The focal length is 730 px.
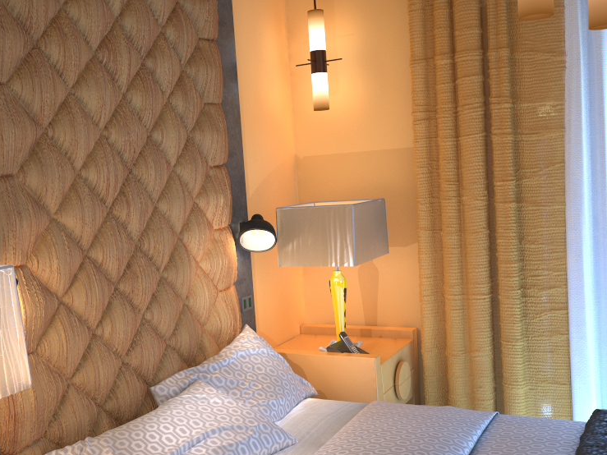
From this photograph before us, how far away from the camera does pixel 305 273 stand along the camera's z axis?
440cm

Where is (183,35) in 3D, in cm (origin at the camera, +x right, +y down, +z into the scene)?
(-52, -83, 317)

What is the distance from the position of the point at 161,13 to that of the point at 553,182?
6.58 feet

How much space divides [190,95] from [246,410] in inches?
54.4

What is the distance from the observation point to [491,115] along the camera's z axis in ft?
12.0

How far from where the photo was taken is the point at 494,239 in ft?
12.4

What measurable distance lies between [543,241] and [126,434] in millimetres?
2241

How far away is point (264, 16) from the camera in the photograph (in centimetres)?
406

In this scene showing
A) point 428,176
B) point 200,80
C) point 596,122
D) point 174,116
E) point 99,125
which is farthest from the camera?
point 428,176

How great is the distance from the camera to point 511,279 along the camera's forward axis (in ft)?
12.0

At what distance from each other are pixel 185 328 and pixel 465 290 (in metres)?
1.51

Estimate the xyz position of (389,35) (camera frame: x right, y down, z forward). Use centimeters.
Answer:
(47, -104, 404)

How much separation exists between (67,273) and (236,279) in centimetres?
119

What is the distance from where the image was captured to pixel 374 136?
4134 millimetres

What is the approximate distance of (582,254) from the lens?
3.57 m

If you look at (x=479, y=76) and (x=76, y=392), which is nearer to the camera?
(x=76, y=392)

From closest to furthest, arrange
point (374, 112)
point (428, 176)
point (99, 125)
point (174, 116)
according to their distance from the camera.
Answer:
point (99, 125) → point (174, 116) → point (428, 176) → point (374, 112)

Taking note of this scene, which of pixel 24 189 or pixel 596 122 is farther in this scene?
pixel 596 122

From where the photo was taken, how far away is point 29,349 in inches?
91.9

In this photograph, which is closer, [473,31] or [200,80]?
[200,80]

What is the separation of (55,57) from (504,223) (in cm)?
227

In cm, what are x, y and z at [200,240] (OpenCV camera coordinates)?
(-46, 6, 324)

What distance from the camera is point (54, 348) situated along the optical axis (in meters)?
2.43
